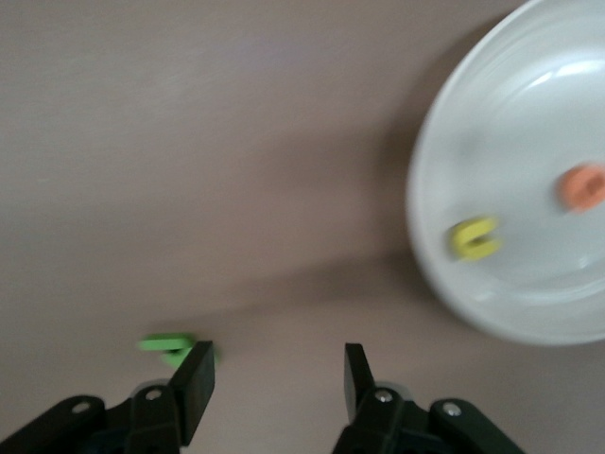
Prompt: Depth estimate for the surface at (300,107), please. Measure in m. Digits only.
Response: 0.208

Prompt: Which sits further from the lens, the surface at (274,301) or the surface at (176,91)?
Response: surface at (274,301)

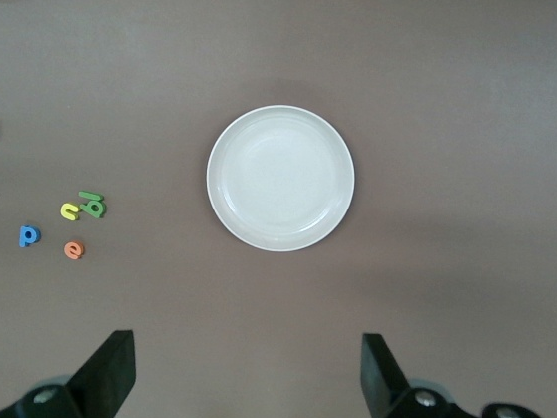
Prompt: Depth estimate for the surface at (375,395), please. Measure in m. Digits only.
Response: 0.130

